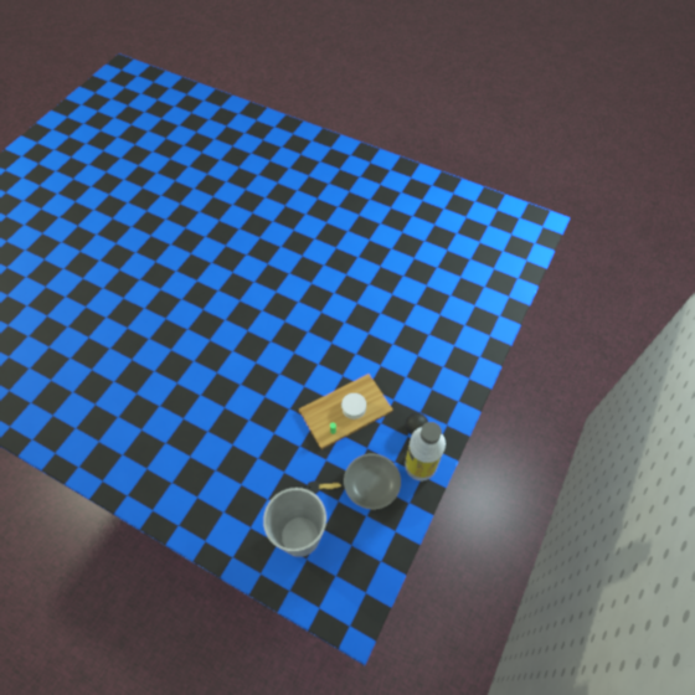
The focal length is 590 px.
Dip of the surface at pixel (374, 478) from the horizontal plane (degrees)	0
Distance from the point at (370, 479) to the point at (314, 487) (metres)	0.09
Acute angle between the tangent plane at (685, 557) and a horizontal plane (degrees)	90
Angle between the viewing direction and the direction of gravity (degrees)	30
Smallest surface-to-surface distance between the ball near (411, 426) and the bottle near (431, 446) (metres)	0.02
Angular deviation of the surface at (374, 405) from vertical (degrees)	90
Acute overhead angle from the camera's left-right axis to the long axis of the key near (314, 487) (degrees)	4
